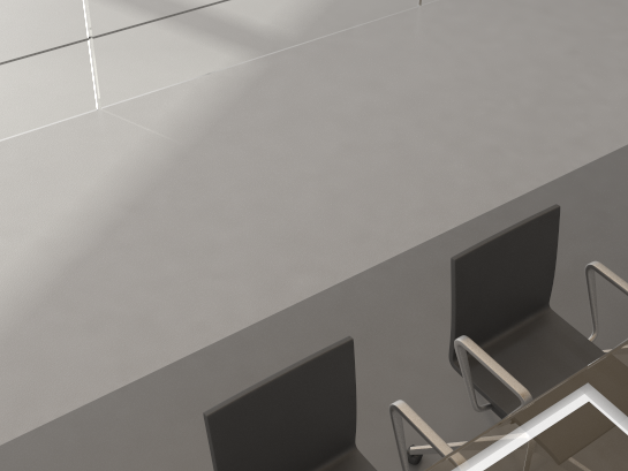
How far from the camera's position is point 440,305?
3769 mm

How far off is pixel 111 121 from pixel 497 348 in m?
2.29

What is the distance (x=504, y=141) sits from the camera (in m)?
4.58

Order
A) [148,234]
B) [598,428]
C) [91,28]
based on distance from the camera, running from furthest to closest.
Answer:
1. [91,28]
2. [148,234]
3. [598,428]

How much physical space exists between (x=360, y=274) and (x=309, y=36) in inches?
68.2

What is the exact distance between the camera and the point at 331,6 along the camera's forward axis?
5.13 meters

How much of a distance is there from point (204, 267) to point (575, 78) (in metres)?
2.23

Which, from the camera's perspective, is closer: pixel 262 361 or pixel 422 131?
pixel 262 361

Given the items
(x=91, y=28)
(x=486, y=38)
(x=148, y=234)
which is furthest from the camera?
(x=486, y=38)

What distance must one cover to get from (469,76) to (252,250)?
65.1 inches

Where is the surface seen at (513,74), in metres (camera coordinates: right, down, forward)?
(0.99, -0.80, 5.02)

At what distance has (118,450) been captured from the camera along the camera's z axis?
3254mm

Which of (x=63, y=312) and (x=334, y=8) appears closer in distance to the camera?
(x=63, y=312)

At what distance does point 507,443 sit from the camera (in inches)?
94.6

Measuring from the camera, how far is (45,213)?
4.11 meters

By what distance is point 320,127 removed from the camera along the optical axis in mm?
4619

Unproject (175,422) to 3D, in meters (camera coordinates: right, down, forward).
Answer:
(-0.44, 0.60, 3.34)

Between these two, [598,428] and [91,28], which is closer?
[598,428]

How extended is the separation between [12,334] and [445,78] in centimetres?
242

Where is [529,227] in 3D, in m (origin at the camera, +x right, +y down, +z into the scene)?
(0.62, -0.02, 2.92)

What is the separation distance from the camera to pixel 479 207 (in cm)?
422

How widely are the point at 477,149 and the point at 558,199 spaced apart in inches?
18.4

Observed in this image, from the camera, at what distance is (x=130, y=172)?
4328 mm
